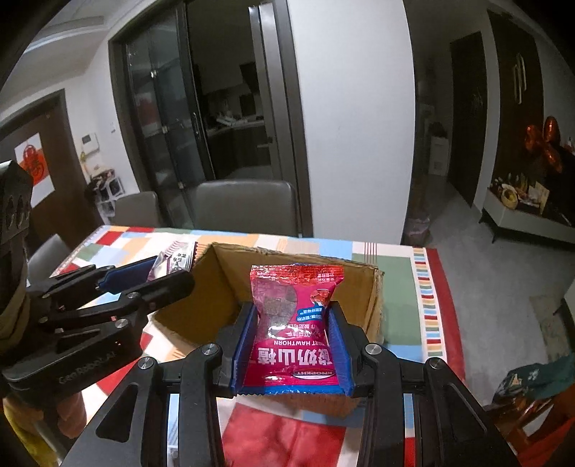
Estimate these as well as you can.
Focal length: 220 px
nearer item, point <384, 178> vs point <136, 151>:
Point <384, 178>.
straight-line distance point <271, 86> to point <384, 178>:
90.2 centimeters.
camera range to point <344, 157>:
111.6 centimeters.
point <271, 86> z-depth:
112.5 centimeters.
